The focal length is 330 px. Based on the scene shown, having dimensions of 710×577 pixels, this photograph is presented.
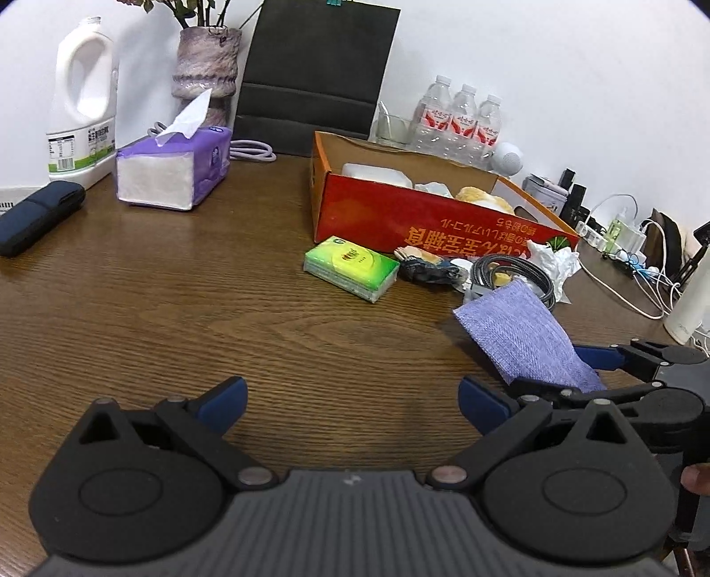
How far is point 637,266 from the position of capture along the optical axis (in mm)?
596

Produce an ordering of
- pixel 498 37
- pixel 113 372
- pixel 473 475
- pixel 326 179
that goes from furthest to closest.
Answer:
pixel 498 37 → pixel 326 179 → pixel 113 372 → pixel 473 475

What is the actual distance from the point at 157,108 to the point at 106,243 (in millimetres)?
553

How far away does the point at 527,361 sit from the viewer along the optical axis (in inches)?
8.35

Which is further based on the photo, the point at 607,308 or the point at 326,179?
the point at 607,308

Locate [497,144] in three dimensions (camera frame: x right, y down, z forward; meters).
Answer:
(0.339, -0.364, 0.674)

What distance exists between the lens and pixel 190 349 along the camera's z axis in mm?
184

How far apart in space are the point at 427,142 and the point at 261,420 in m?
0.671

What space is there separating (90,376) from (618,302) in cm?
64.3

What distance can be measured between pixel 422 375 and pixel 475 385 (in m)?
0.089

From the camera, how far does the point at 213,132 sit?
1.108ft

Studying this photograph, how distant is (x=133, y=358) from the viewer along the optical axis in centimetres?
16.6

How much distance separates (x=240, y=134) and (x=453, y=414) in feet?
1.894

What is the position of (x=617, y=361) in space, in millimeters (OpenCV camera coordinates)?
(210, 51, 201)

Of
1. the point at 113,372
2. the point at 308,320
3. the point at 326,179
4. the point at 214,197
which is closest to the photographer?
the point at 113,372

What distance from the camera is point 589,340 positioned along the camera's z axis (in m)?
0.297

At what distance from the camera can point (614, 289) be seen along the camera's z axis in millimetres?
455

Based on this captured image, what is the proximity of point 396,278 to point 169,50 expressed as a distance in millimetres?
726

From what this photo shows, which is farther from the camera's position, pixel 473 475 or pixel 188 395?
pixel 188 395

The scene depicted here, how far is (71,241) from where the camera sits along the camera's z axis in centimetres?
23.3

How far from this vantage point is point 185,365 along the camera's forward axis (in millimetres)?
174

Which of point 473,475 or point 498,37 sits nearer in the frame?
point 473,475

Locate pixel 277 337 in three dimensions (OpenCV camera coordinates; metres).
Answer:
(-0.050, 0.026, 0.209)
